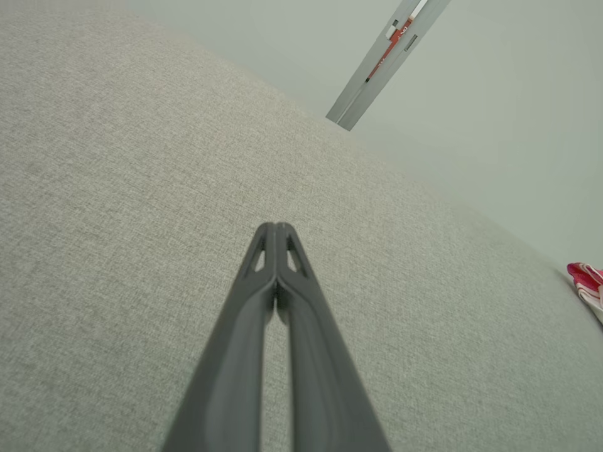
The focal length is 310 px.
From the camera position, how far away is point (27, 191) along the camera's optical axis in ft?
0.480

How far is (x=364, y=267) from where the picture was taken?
248 mm

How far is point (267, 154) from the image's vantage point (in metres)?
0.279

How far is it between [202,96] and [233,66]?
0.440ft

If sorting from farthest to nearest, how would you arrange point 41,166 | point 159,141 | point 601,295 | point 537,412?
1. point 601,295
2. point 537,412
3. point 159,141
4. point 41,166

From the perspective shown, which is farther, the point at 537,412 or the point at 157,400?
the point at 537,412

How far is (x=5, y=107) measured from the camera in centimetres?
16.8

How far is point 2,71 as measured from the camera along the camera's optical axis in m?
0.184

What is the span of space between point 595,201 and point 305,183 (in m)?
0.998

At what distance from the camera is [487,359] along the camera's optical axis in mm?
257

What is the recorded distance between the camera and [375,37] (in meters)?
0.653

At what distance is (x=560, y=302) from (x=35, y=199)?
563 millimetres

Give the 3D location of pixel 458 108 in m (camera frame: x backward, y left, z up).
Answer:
(-0.744, -0.367, 0.277)

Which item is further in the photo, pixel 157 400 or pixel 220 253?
pixel 220 253

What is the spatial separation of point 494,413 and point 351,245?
0.153 m

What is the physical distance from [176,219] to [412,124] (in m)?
0.731

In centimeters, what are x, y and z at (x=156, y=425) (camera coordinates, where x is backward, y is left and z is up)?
(-12.7, 6.3, -8.7)

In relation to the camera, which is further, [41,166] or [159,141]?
[159,141]

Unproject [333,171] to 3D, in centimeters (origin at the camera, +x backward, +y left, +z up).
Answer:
(-32.2, -3.3, 5.7)

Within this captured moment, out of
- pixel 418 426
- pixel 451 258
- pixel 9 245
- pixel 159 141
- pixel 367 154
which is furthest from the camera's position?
pixel 367 154

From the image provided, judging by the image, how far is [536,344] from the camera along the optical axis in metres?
0.312

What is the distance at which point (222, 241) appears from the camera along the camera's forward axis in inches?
7.62

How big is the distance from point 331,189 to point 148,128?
168 millimetres
